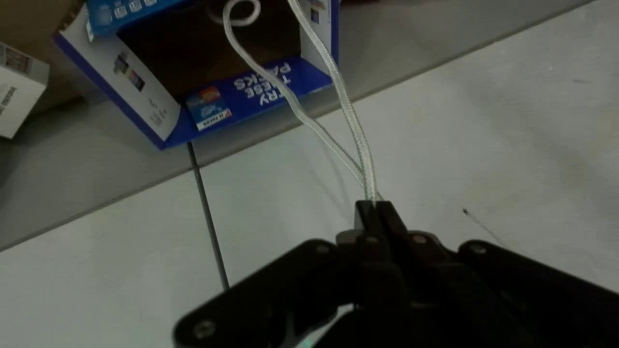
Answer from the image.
Between the point at (239, 195) and the point at (90, 128), the more distant from the lens is the point at (90, 128).
The distance from the camera to the point at (320, 18) minus the distance to the point at (561, 268) comes out to 3.7 inches.
The open box at (300, 80) sits 18.5 inches from the camera.
Comparing how far the point at (427, 14) and the point at (245, 179) are from the camera, the nearer is the point at (245, 179).
